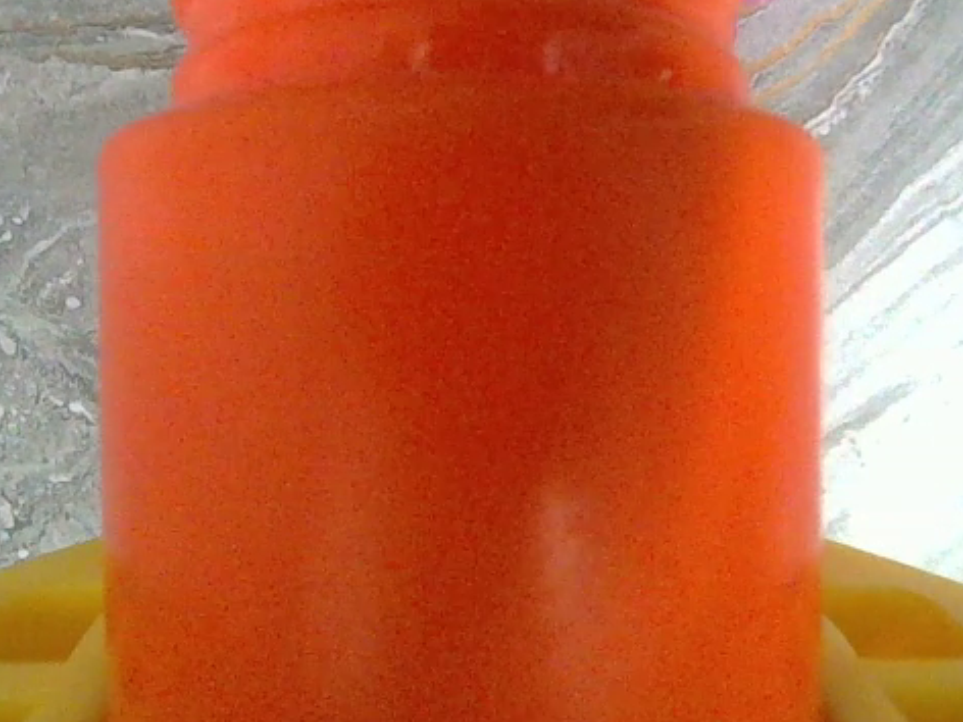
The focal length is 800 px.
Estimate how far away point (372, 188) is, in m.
0.050
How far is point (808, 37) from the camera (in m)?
0.106
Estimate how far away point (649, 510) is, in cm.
5.1
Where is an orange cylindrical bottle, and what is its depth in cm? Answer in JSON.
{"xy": [460, 262], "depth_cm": 5.0}
